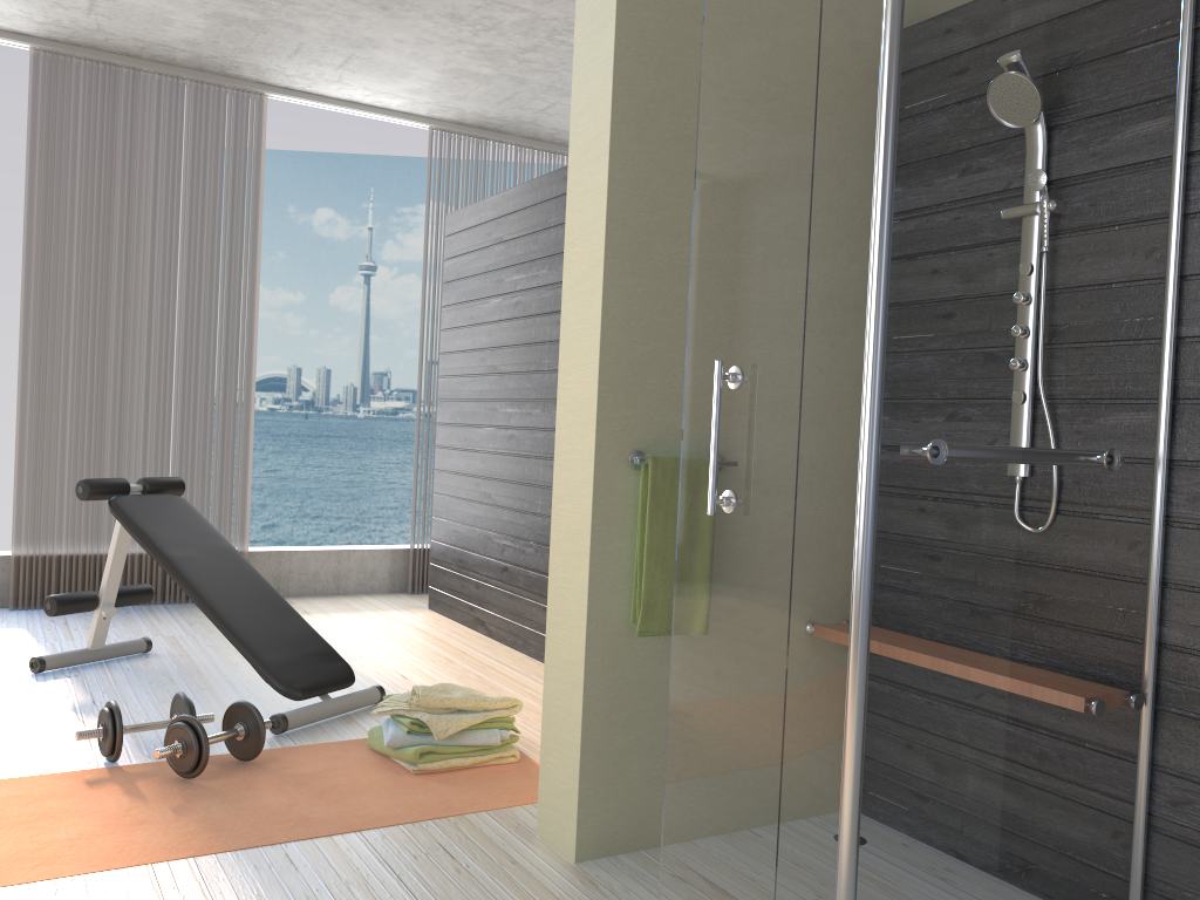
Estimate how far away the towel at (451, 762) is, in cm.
320.6
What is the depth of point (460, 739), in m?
3.19
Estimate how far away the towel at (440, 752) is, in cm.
320.2
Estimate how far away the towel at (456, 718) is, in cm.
324.5
